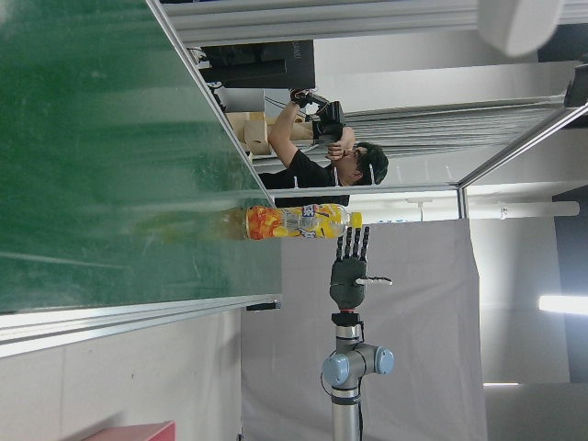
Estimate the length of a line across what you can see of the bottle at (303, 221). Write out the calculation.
Physical span ≈ 6.1 cm
Endpoints: (303, 207), (304, 236)
Span in the image = √((304 - 303)² + (236 - 207)²) = 29 px
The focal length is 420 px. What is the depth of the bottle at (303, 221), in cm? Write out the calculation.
Depth = focal length × physical span / span in the image = 420 × 6.1 / 29 = 88.3 cm
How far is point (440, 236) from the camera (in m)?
1.689
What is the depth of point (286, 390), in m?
1.629
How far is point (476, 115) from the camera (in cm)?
274.3
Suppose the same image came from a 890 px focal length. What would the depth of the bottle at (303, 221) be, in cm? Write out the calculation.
Depth = focal length × physical span / span in the image = 890 × 6.1 / 29 = 187.2 cm
